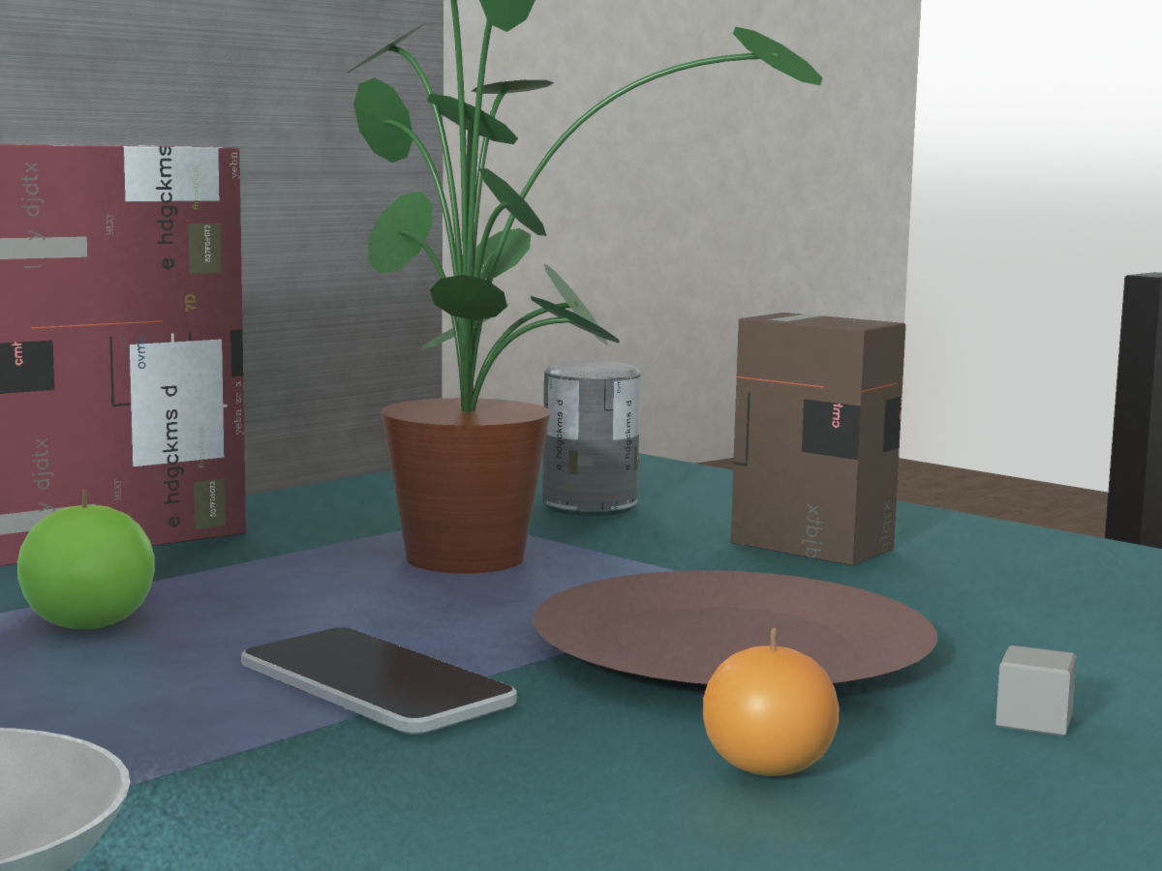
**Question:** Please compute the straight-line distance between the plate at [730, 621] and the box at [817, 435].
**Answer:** 203 millimeters

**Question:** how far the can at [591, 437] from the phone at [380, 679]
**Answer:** 435 millimeters

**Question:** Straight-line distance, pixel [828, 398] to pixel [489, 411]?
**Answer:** 228 millimeters

